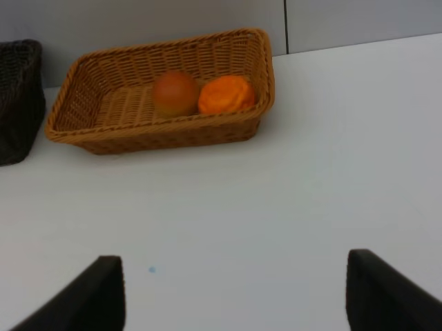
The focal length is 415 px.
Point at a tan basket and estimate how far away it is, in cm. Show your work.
Position in the image: (160, 134)
Edge pixels: (51, 112), (274, 80)
Apparent size = √((274 - 51)² + (112 - 80)²) = 225 px
Actual size ≈ 28.7 cm
Depth = focal length × actual size / apparent size = 415 × 28.7 / 225 = 52.9 cm
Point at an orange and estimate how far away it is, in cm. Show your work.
Position in the image: (227, 93)
Edge pixels: (199, 96), (254, 92)
Apparent size = √((254 - 199)² + (96 - 92)²) = 55 px
Actual size ≈ 7.0 cm
Depth = focal length × actual size / apparent size = 415 × 7.0 / 55 = 52.8 cm
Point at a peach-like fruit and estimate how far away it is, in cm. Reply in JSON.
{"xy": [174, 93], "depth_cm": 55.2}
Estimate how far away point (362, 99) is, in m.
0.564
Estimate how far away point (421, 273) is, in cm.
39.0
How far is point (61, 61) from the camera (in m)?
0.670
